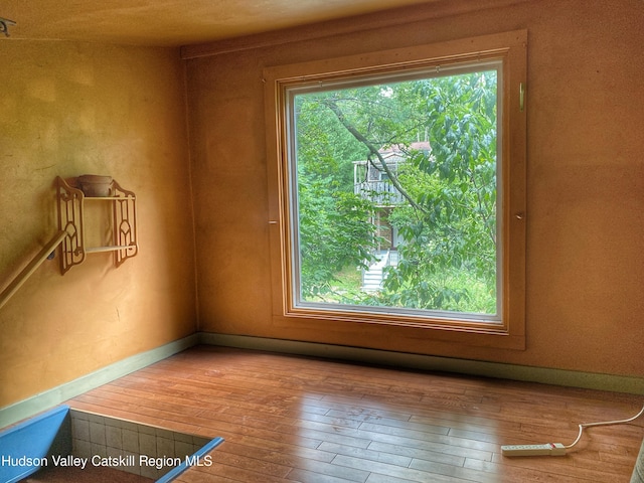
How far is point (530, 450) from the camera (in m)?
2.246
